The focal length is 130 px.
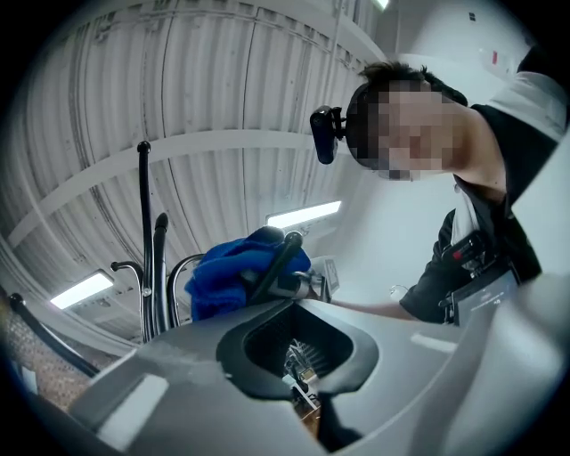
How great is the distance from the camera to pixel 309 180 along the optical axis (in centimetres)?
209.3

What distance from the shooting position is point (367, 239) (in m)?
2.561

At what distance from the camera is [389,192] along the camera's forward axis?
1.923m

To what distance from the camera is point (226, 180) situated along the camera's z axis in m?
1.379

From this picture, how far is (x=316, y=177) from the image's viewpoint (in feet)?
7.028

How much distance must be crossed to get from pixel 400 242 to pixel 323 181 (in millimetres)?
1782

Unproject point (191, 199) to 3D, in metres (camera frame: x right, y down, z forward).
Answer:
(-1.088, -0.368, 1.268)

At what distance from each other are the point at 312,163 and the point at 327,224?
143.8cm

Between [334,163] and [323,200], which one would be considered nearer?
[334,163]

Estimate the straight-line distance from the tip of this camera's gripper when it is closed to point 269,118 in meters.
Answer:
1.710

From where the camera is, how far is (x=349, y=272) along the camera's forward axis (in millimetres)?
3212

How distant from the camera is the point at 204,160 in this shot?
111.7cm

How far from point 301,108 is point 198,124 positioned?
1.171 meters

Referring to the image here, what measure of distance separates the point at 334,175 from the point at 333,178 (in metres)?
0.055

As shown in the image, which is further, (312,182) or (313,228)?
(313,228)

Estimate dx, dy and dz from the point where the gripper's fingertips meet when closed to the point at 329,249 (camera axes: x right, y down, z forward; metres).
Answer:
(1.035, 0.398, 3.438)

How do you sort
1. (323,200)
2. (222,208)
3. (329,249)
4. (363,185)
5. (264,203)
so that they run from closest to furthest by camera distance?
1. (222,208)
2. (264,203)
3. (363,185)
4. (323,200)
5. (329,249)

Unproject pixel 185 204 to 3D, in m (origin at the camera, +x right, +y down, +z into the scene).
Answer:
(-1.158, -0.319, 1.250)

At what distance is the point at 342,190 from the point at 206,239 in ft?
8.611

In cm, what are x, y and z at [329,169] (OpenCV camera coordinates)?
(69.2, -111.9, 218.3)

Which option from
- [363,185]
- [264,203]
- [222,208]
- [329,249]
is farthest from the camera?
[329,249]

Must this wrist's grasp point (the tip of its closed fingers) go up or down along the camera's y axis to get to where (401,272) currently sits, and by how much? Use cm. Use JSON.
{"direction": "down", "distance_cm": 71.8}

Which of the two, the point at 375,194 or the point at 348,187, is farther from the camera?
the point at 348,187

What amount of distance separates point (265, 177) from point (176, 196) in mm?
1066

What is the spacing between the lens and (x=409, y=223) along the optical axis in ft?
5.931

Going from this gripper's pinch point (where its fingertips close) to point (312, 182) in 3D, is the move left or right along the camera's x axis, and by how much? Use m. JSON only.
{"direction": "right", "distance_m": 0.353}

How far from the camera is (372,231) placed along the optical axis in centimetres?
241.0
